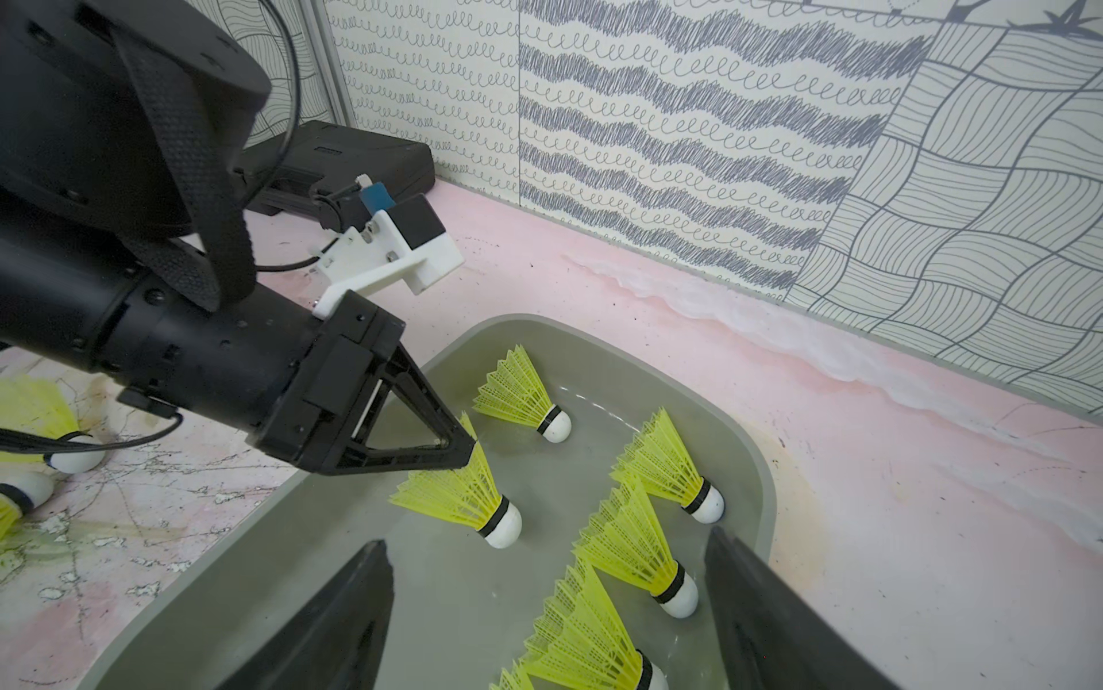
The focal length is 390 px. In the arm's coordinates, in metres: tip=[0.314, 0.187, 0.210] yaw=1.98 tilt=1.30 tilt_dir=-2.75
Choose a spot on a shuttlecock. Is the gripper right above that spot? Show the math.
Shuttlecock: pixel (511, 398)
Where the gripper would land: (529, 679)
Error right in the image ≈ -0.022 m
Error up in the image ≈ 0.165 m
Image right, in the arm's axes = (cos(yaw), sin(yaw)) = (cos(1.98), sin(1.98)) = (-0.398, 0.917)
Image up, in the arm's axes = (-sin(yaw), cos(yaw)) = (-0.917, -0.398)
Move = error right × image right + error up × image up = -0.022 × (-0.398, 0.917) + 0.165 × (-0.917, -0.398) = (-0.143, -0.086) m
New position = tip + move = (0.314, 0.187) + (-0.143, -0.086) = (0.171, 0.101) m
Distance to move = √((-0.143)² + (-0.086)²) = 0.167 m
Lined up (within 0.02 m)? 0.167 ≥ 0.02, so no
